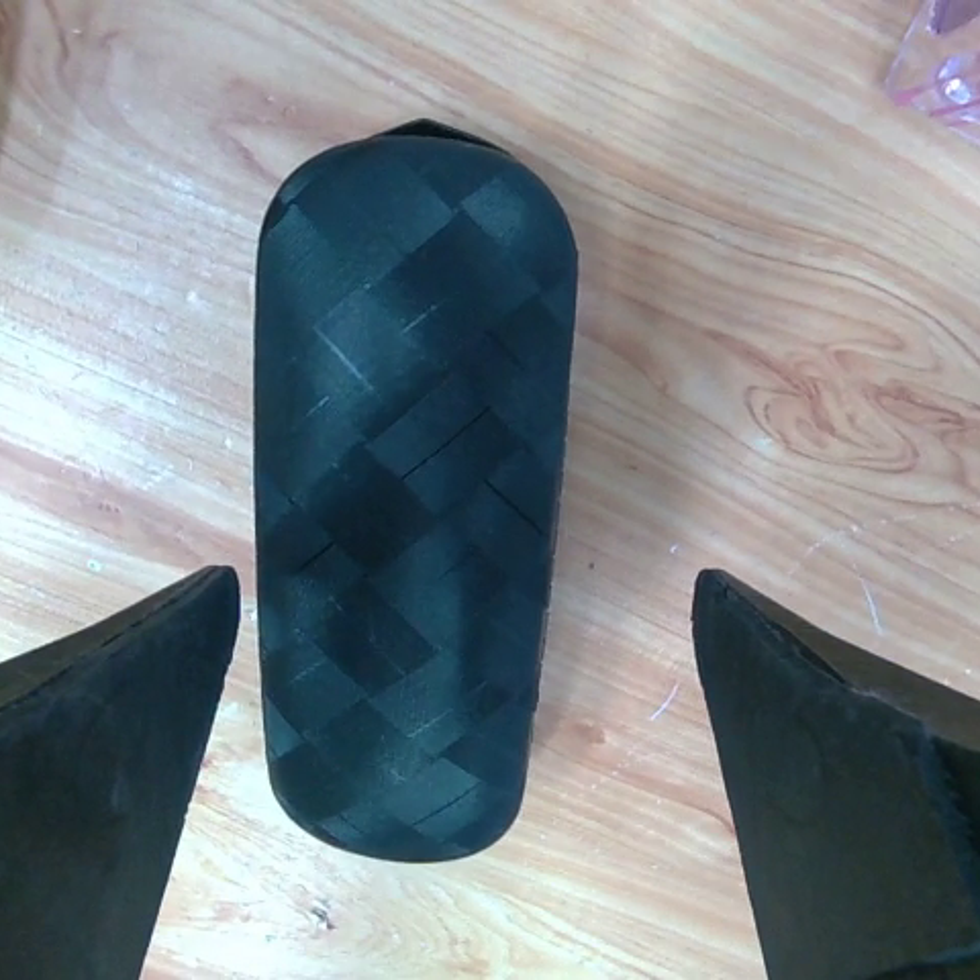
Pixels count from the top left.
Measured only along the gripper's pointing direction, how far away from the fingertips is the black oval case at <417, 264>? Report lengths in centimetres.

3.4

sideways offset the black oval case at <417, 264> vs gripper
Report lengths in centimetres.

0.7 left

